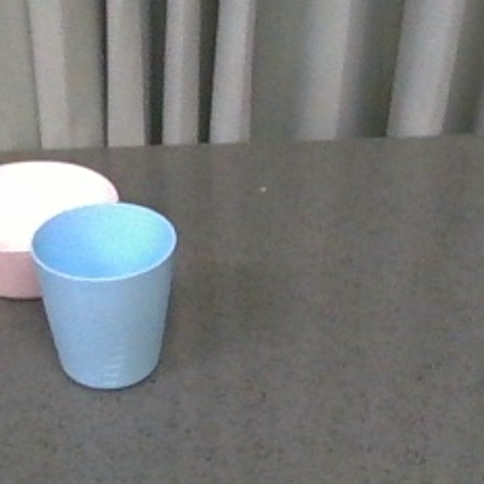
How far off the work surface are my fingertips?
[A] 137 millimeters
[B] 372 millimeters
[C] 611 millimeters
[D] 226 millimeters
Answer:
D
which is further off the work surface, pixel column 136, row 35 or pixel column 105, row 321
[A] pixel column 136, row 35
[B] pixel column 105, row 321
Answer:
A
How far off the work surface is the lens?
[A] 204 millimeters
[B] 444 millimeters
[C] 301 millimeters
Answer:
C
